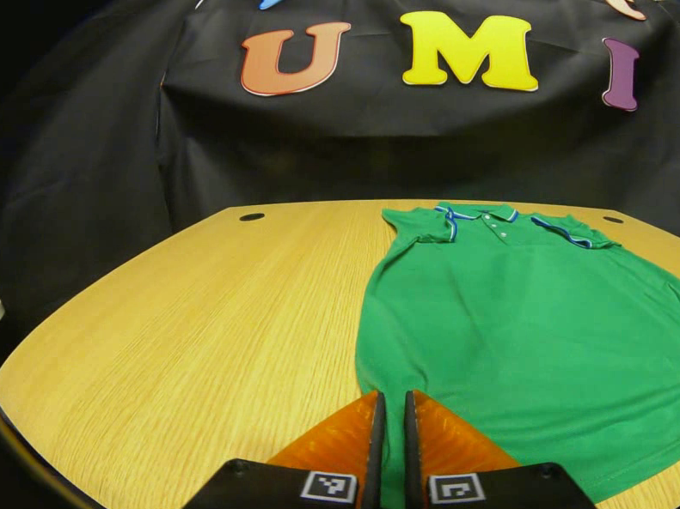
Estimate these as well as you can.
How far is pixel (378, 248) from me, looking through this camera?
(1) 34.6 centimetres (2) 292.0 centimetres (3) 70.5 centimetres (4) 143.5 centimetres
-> 1
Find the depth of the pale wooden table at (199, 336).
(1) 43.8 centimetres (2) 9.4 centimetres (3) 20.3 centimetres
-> 3
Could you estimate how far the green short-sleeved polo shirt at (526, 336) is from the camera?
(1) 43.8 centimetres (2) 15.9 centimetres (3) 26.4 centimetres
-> 2
